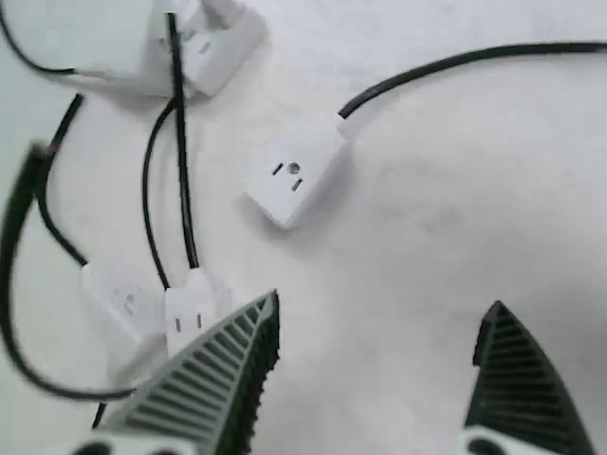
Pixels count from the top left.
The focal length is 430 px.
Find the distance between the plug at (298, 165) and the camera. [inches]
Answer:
About 7.7 inches.
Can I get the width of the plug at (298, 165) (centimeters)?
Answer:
Something like 3.4 centimeters.
